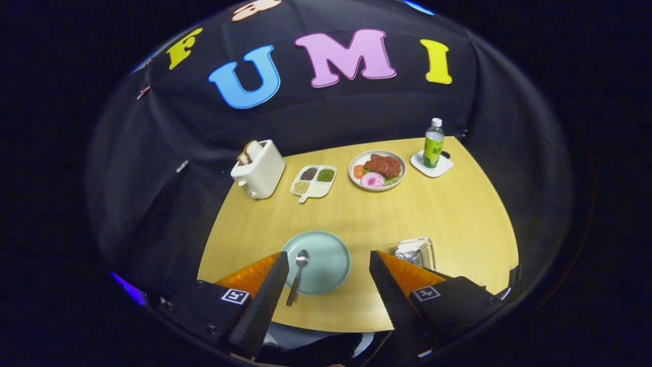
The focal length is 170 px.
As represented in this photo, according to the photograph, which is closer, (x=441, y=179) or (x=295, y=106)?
(x=441, y=179)

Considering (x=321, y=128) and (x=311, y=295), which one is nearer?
(x=311, y=295)

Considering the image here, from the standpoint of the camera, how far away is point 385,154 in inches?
24.02

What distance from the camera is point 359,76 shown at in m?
0.515

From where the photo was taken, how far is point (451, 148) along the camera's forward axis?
57.9cm

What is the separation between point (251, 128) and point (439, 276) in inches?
33.91

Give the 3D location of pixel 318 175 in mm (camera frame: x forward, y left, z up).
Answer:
(629, 45, 66)

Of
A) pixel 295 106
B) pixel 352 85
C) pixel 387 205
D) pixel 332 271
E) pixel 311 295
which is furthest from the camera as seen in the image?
pixel 295 106

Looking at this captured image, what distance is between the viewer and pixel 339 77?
0.522 metres

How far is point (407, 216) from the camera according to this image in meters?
0.421

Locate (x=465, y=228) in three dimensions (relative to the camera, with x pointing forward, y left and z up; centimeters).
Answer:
(33.3, -37.0, -11.9)

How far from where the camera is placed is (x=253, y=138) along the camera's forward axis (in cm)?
73.8

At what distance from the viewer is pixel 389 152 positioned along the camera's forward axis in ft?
1.959

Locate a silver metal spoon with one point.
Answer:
[297, 272]

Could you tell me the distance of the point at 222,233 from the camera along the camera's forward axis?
0.539m

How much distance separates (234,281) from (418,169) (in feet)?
1.983

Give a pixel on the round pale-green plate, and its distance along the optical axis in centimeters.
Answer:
(326, 254), 40.3 centimeters

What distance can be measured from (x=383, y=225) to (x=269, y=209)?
1.295ft

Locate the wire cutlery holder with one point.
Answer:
(415, 251)

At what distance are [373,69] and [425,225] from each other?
0.681 meters
